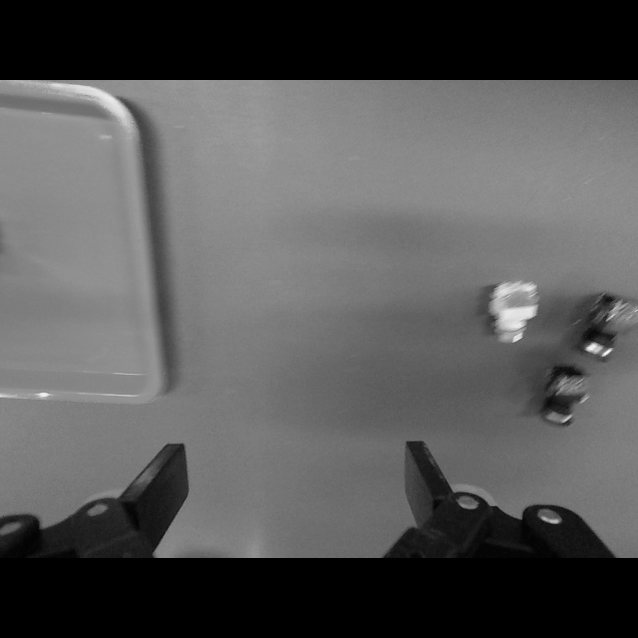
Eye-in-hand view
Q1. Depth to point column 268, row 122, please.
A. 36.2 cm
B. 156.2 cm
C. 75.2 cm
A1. A.

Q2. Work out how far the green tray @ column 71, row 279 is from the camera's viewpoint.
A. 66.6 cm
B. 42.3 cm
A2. B.

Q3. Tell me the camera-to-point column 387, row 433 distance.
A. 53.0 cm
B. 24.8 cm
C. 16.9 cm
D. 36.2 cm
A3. A.

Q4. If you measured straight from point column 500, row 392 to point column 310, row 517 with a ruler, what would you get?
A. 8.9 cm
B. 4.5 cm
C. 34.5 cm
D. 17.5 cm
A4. C.

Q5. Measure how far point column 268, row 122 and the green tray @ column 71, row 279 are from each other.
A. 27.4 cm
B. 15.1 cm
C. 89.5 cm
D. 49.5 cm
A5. A.

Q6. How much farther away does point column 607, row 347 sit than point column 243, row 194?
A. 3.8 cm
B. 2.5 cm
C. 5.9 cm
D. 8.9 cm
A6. C.

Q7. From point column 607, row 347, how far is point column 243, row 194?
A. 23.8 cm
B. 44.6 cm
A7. B.

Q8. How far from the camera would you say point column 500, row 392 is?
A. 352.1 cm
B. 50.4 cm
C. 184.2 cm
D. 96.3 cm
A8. B.

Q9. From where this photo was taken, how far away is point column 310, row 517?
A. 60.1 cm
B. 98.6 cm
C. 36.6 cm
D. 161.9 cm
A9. A.

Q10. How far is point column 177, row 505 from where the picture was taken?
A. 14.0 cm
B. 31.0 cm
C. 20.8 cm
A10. A.

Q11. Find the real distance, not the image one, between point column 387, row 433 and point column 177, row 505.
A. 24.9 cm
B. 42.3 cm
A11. B.

